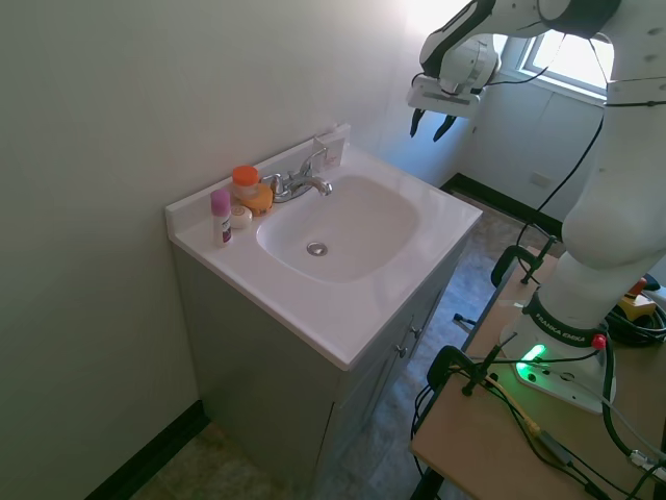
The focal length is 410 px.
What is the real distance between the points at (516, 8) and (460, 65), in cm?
20.0
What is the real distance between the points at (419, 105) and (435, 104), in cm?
4.3
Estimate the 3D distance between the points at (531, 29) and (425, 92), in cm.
36.8
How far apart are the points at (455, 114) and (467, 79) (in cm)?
20.4
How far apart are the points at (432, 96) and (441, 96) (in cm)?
2.5
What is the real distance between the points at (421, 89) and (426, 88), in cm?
1.1
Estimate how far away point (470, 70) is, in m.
0.923
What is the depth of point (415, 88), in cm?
107.4
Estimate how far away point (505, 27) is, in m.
0.757
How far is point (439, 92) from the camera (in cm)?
108.8
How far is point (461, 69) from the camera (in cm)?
92.1
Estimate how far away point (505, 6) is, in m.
0.733
